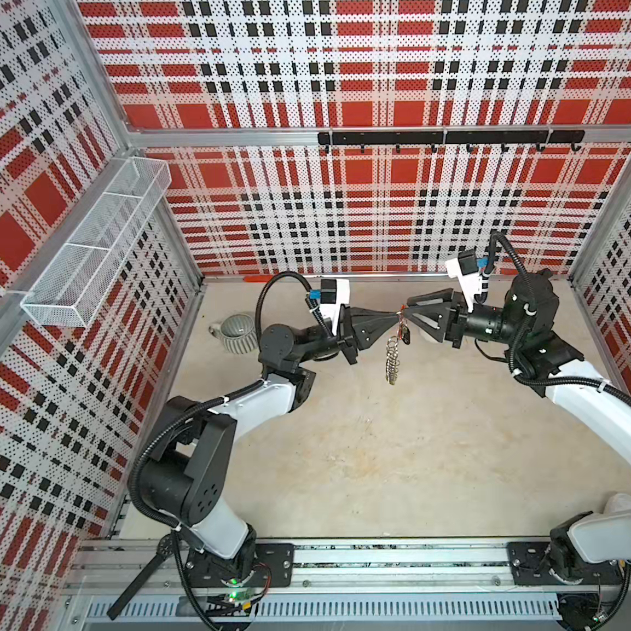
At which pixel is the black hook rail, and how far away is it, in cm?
(397, 140), 91.0 cm
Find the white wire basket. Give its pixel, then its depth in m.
(143, 181), 0.912 m
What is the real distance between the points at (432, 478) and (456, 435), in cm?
12.0
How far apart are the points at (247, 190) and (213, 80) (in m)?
0.271
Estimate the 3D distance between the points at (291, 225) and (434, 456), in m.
0.733
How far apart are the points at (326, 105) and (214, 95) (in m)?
0.243
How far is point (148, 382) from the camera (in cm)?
103.0
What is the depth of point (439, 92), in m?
0.870
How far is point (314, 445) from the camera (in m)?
0.910
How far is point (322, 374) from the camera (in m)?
1.024
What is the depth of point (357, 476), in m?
0.860
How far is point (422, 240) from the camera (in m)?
1.212
